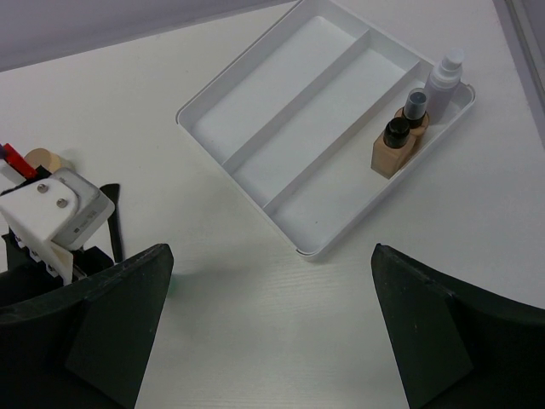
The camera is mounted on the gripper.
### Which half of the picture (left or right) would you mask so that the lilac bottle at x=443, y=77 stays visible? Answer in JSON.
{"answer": "left"}

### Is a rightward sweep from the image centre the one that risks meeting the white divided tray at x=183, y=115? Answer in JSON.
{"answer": "no"}

